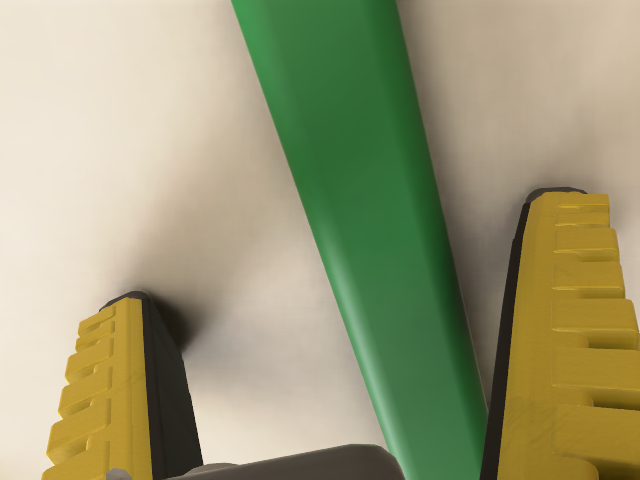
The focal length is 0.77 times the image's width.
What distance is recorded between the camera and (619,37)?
0.113 metres

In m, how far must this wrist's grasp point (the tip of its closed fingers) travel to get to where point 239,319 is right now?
0.032

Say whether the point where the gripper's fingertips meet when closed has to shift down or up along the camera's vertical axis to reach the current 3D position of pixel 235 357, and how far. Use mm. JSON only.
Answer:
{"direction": "down", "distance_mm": 24}

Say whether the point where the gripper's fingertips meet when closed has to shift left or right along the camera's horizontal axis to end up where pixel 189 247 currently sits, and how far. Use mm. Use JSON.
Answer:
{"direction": "left", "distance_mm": 42}

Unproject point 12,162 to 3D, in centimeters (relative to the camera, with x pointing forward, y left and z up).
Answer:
(13.0, 8.1, 2.0)

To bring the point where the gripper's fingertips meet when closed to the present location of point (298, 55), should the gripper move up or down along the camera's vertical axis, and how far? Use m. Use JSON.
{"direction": "up", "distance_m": 0.050}

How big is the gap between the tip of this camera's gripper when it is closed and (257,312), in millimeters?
26

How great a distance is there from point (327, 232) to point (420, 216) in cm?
2.2

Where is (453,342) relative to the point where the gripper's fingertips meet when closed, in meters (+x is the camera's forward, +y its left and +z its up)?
(-0.012, -0.030, -0.014)

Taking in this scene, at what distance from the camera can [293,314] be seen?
0.487 feet

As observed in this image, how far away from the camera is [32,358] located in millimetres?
159

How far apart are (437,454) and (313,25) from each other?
0.123 meters

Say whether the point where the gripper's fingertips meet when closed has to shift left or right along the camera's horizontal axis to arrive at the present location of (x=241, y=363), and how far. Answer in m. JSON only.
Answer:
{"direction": "left", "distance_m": 0.030}

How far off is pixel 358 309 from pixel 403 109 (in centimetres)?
5.1

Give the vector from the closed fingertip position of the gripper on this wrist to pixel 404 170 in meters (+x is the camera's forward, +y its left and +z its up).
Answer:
(-0.032, -0.014, 0.028)

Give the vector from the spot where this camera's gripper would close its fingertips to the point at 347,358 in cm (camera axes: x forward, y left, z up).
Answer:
(1.3, -0.4, -2.4)

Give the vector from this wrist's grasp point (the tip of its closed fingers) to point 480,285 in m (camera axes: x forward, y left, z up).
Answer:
(0.000, -0.041, 0.000)

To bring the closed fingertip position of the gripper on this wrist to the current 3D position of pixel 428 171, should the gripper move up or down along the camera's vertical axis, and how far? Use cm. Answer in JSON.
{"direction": "up", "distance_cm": 2.9}

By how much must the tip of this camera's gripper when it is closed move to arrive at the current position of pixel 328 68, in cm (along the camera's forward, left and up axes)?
(-4.1, 0.3, 4.8)

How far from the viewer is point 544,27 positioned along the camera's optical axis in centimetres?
11.2
